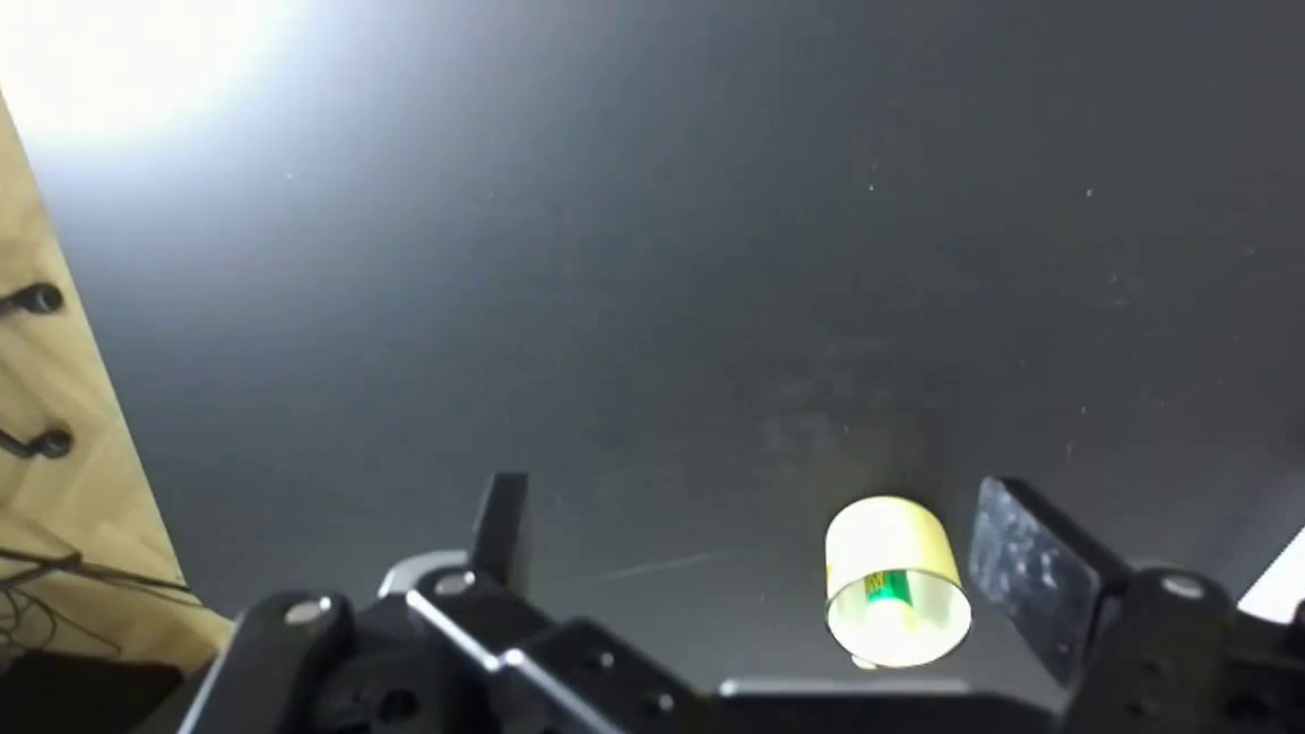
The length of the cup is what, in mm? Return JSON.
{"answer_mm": 120}
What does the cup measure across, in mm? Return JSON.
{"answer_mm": 84}
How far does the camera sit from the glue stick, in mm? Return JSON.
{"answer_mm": 554}
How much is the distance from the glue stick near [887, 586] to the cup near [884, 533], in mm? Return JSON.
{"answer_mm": 39}
